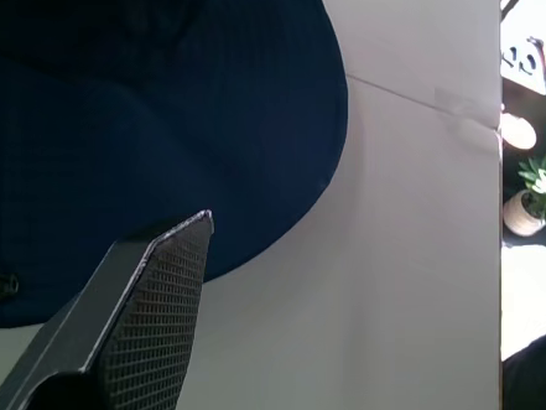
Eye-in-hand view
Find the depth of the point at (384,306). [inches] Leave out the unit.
11.2
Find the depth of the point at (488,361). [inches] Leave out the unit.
11.4
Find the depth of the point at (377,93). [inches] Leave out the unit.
14.7
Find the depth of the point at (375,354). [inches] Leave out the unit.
10.6
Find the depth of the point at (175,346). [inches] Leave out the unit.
3.3
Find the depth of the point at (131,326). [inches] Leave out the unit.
2.6
